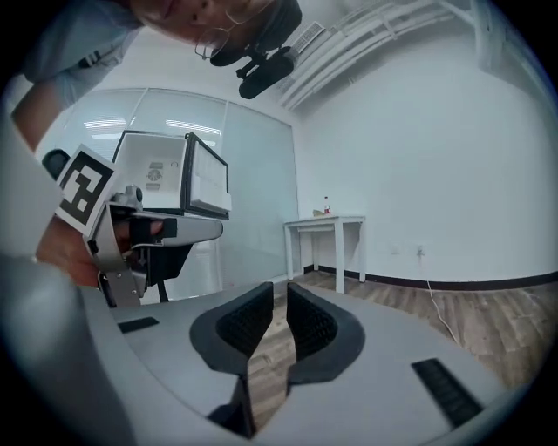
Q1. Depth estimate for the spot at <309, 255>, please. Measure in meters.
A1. 1.91m

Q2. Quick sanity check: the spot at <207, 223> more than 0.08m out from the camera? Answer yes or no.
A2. Yes

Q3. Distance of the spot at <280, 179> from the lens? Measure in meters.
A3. 1.75m

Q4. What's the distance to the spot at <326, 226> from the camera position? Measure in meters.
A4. 1.19m

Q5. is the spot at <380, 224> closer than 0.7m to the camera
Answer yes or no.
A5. No

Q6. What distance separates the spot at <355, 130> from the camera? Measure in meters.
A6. 1.35m

